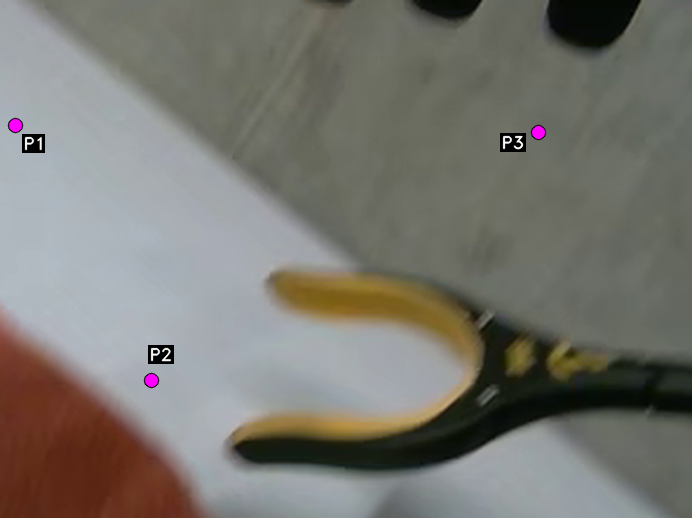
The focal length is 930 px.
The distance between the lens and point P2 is forty-five centimetres.
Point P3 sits sixty-seven centimetres from the camera.
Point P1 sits fifty-nine centimetres from the camera.
